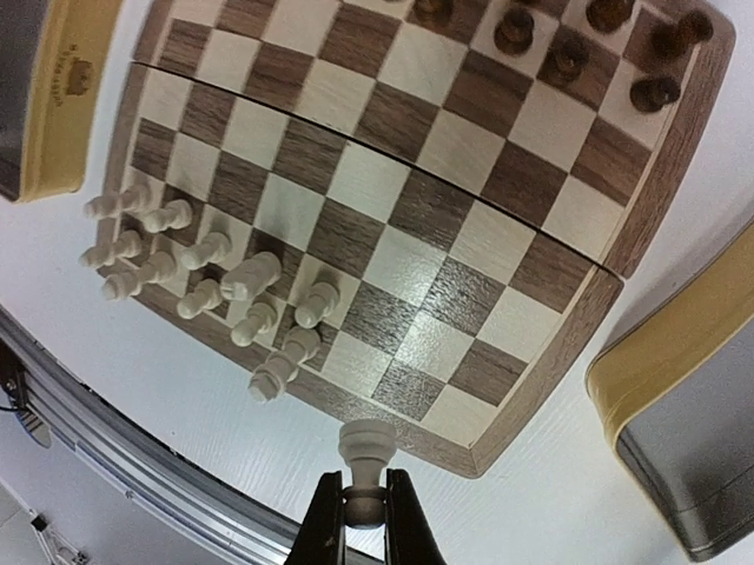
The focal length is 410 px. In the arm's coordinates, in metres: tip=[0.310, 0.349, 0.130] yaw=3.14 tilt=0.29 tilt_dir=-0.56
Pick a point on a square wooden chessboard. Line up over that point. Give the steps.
Square wooden chessboard: at (447, 271)
Where the gripper would land: (365, 489)
Offset right in the picture ≈ 0.012 m
Offset up in the picture ≈ 0.027 m
Picture right, in the arm's axes = (cos(yaw), sin(yaw)) = (cos(3.14), sin(3.14)) = (-1.000, 0.002)
Picture up, in the arm's axes = (-sin(yaw), cos(yaw)) = (-0.002, -1.000)
Move = offset right × picture right + offset up × picture up = 0.012 × (-1.000, 0.002) + 0.027 × (-0.002, -1.000) = (-0.012, -0.027) m
New position = tip + move = (0.310, 0.349) + (-0.012, -0.027) = (0.298, 0.322) m
Distance to move = √((-0.012)² + (-0.027)²) = 0.030 m
Lined up already (within 0.02 m)? 0.030 ≥ 0.02, so no
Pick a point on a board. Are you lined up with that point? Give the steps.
Board: at (389, 236)
Where the gripper would land: (365, 489)
Offset right in the picture ≈ -0.015 m, ignoring height (the point only appears right of the landing spot because of the viewpoint)
Offset up in the picture ≈ 0.042 m
Picture right, in the arm's axes = (cos(yaw), sin(yaw)) = (cos(3.14), sin(3.14)) = (-1.000, 0.002)
Picture up, in the arm's axes = (-sin(yaw), cos(yaw)) = (-0.002, -1.000)
Move = offset right × picture right + offset up × picture up = -0.015 × (-1.000, 0.002) + 0.042 × (-0.002, -1.000) = (0.015, -0.042) m
New position = tip + move = (0.310, 0.349) + (0.015, -0.042) = (0.325, 0.307) m
Distance to move = √(0.015² + (-0.042)²) = 0.045 m
Lined up (within 0.02 m)? 0.045 ≥ 0.02, so no
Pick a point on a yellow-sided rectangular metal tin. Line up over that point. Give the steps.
Yellow-sided rectangular metal tin: at (667, 354)
Where the gripper would land: (365, 489)
Offset right in the picture ≈ 0.123 m
Offset up in the picture ≈ -0.004 m
Picture right, in the arm's axes = (cos(yaw), sin(yaw)) = (cos(3.14), sin(3.14)) = (-1.000, 0.002)
Picture up, in the arm's axes = (-sin(yaw), cos(yaw)) = (-0.002, -1.000)
Move = offset right × picture right + offset up × picture up = 0.123 × (-1.000, 0.002) + (-0.004) × (-0.002, -1.000) = (-0.123, 0.004) m
New position = tip + move = (0.310, 0.349) + (-0.123, 0.004) = (0.187, 0.353) m
Distance to move = √((-0.123)² + 0.004²) = 0.123 m
Lined up already (within 0.02 m)? 0.123 ≥ 0.02, so no
